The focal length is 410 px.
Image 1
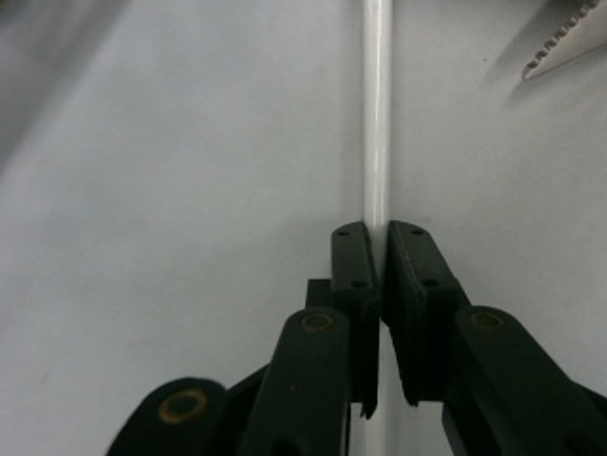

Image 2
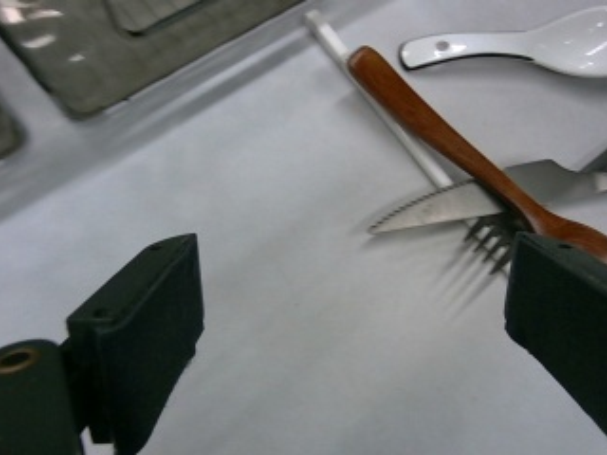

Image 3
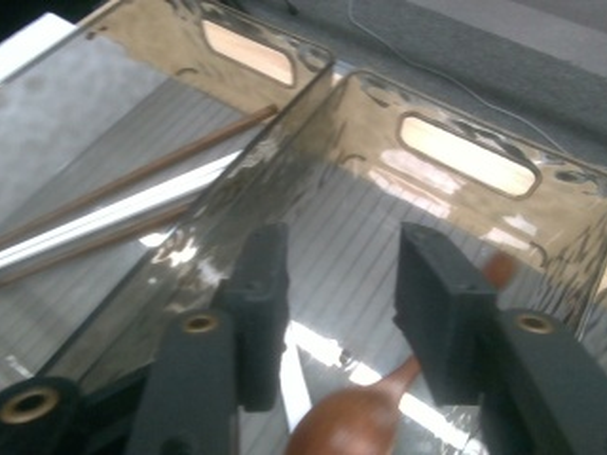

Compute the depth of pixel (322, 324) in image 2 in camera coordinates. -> Approximately 169 mm.
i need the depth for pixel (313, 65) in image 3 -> Approximately 258 mm.
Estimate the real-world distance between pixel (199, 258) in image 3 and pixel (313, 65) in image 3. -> Approximately 142 mm.
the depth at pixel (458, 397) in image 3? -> Approximately 76 mm.
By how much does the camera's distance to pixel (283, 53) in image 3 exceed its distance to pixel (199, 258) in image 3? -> Approximately 67 mm.
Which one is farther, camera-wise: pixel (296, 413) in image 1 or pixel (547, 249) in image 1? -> Pixel (547, 249) in image 1.
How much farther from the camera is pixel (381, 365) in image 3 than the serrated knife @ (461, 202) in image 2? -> 49 mm.
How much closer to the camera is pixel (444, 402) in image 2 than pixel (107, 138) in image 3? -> 149 mm.
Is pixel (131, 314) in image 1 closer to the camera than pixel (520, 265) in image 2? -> No.
